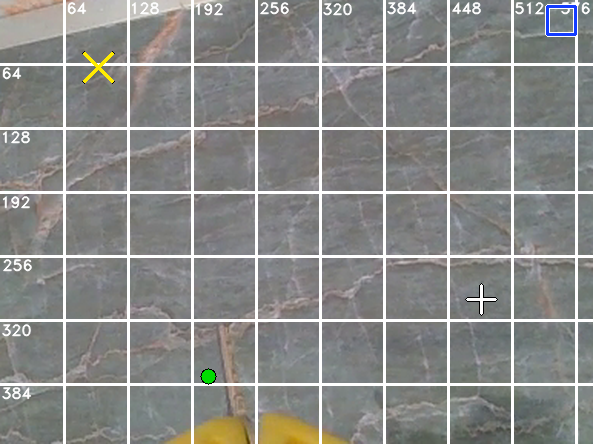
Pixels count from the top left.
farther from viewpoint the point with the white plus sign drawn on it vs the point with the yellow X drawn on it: the point with the yellow X drawn on it
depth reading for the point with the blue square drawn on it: 18.7 cm
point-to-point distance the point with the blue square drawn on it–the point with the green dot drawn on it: 15.3 cm
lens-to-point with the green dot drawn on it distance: 18.3 cm
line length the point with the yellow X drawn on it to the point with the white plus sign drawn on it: 17.2 cm
